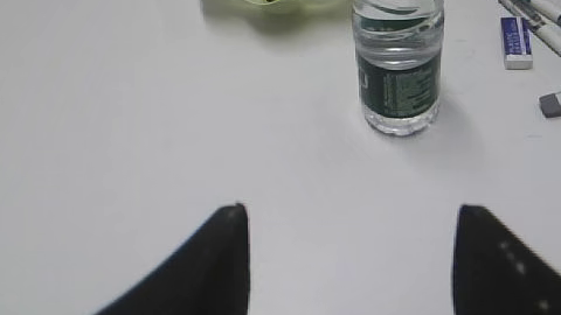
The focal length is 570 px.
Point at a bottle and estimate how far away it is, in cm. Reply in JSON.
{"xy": [397, 5], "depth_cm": 33.2}
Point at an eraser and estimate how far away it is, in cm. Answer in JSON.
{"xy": [514, 32], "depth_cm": 46.8}
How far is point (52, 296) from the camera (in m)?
0.369
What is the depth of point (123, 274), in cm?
37.5
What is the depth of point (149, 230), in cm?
39.4
